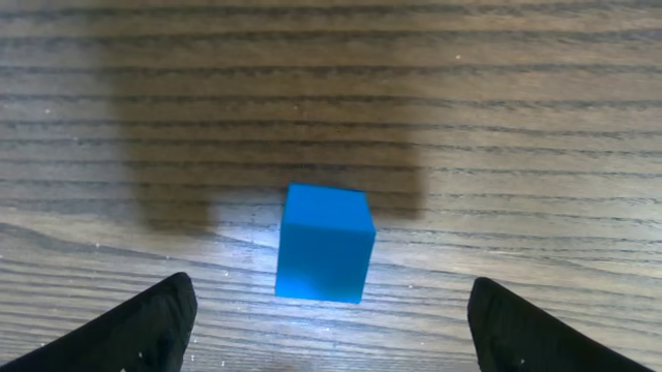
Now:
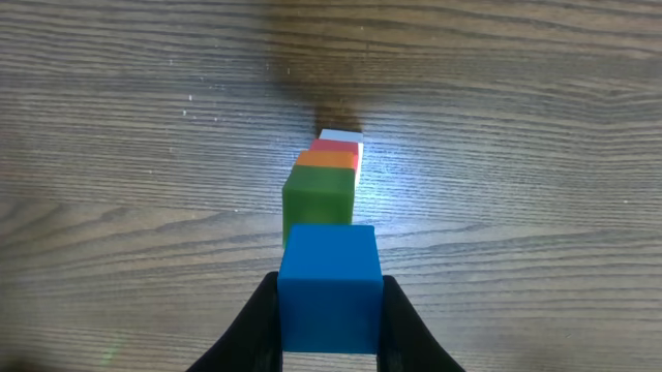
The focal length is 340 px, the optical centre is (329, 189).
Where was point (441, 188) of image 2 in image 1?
out of view
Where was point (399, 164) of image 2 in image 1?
out of view
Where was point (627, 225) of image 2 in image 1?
out of view
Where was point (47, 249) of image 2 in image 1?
out of view
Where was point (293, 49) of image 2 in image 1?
[229, 342]
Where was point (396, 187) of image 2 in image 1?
out of view
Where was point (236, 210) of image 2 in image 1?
out of view
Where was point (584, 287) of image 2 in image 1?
out of view
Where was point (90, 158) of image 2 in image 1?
out of view
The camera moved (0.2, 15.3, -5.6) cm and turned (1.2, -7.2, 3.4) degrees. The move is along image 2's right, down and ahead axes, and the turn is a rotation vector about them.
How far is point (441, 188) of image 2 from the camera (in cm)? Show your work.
Same point in image 1: out of view, so can't triangulate
Depth: about 22.7 cm
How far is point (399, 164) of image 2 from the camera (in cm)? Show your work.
Same point in image 1: out of view, so can't triangulate
Depth: about 22.3 cm
